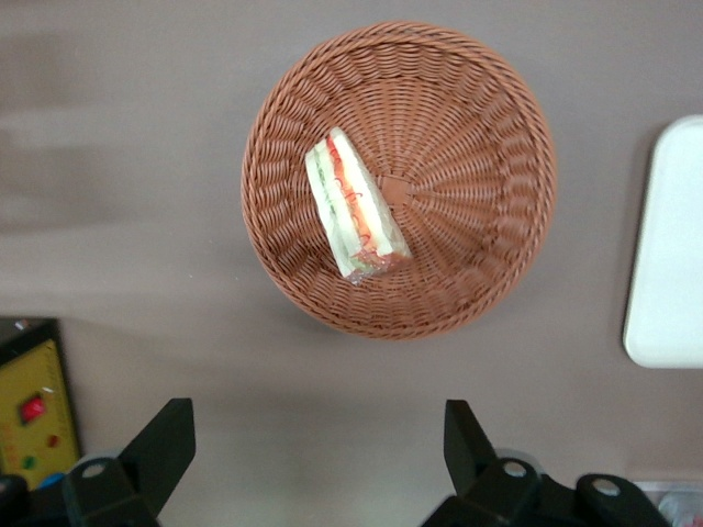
Input: from the fingertips to the sandwich, what's the x, y, z offset in mm? axes are x right, y down, z forward.
Output: (10, -98, 192)
